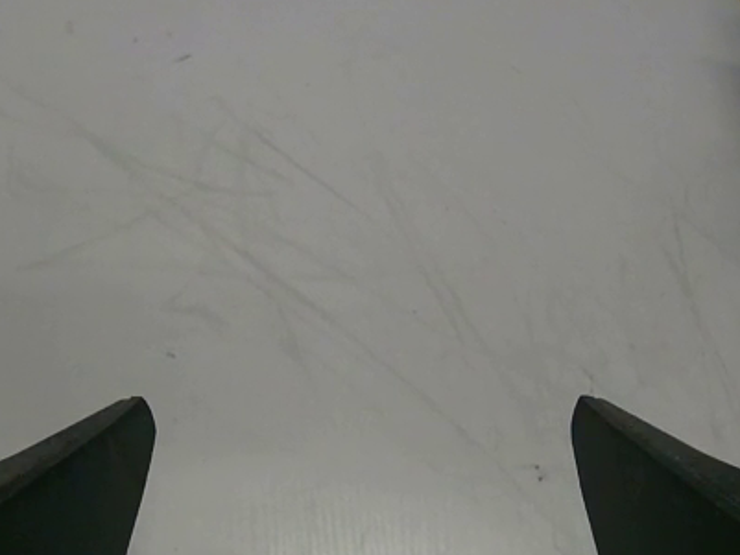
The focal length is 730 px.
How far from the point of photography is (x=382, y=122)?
46.2cm

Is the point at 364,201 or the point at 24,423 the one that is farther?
the point at 364,201

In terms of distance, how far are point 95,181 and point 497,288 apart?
0.774 feet

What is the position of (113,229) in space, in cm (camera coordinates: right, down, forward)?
(-13.5, -2.5, 38.3)

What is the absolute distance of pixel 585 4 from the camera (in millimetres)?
564

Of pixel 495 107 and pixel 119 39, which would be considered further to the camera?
pixel 495 107

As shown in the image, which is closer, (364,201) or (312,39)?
(364,201)

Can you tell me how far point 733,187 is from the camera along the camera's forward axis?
1.752ft

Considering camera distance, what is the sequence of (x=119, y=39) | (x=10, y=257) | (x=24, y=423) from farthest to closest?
1. (x=119, y=39)
2. (x=10, y=257)
3. (x=24, y=423)

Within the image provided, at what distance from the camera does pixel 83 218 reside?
0.381m

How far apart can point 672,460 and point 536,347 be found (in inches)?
12.92

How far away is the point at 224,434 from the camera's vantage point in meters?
0.356

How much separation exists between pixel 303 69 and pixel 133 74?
102 mm

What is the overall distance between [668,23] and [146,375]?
485 mm

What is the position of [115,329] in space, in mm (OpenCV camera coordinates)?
(-128, 26, 362)

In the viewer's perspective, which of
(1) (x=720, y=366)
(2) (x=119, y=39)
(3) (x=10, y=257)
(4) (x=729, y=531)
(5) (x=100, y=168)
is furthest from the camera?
(1) (x=720, y=366)

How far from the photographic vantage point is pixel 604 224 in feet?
1.583

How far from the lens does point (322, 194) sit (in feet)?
1.406

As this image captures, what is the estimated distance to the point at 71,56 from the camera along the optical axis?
0.418 metres

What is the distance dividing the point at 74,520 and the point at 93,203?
0.305 meters

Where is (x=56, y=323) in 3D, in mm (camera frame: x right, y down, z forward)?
(-155, 23, 354)

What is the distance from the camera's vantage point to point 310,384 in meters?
0.380

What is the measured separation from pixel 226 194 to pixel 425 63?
6.77 inches
